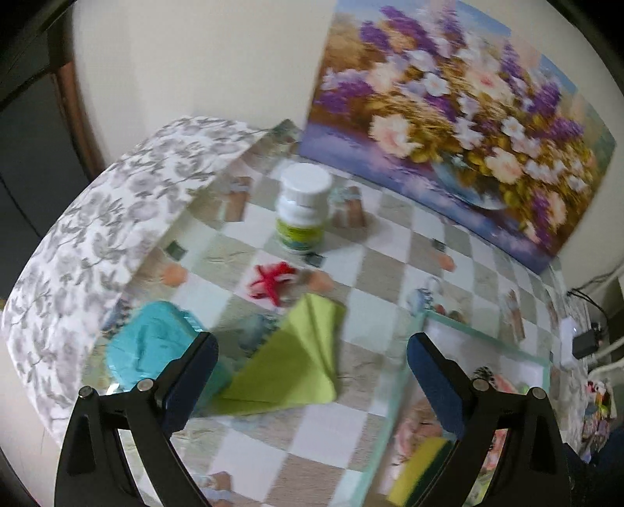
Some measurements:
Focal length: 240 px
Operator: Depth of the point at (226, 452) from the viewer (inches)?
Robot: 6.6 inches
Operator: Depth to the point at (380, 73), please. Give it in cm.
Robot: 26.4 centimeters
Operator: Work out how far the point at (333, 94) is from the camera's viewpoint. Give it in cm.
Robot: 31.2 centimeters
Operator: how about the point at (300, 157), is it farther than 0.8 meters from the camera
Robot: no
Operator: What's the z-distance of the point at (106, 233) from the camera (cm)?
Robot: 26.8 centimeters
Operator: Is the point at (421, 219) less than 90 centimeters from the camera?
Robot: yes
